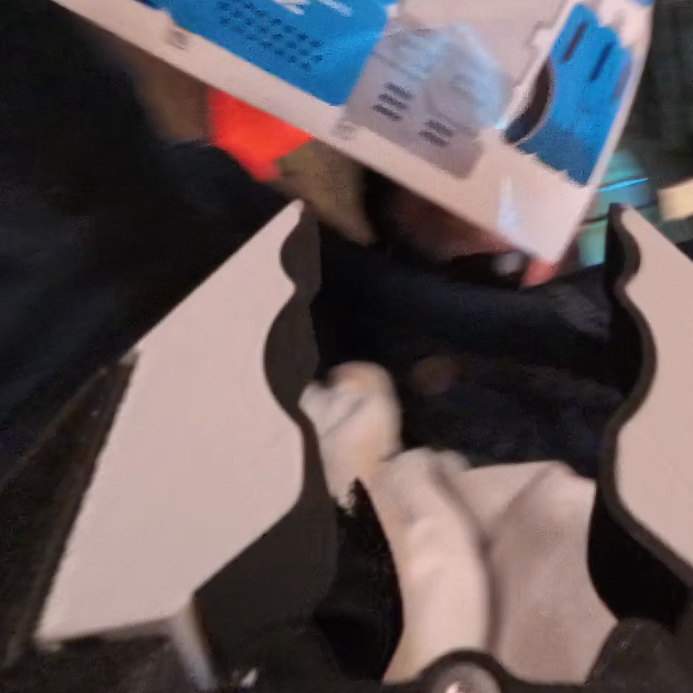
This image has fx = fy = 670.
Q1. What's the distance from my viewpoint to the surface at column 509, row 102 in mm? Number only.
A1. 145

Q2. how far away is the surface at column 311, row 96 from the camera in this shot
I need it in mm. Number only.
A2. 145

Q3. Length of the straight line joining the surface at column 21, row 554 and the surface at column 49, row 129 in mm? Number only.
A3. 152

Q4. which one closer to camera, the surface at column 315, row 521 or the surface at column 544, row 652?
A4. surface at column 315, row 521

Q5. What's the distance to the surface at column 21, row 554 from the camera position in mm? Number only.
A5. 76

Q6. What distance separates the surface at column 324, row 555 from the camera in mm? Number only.
A6. 78

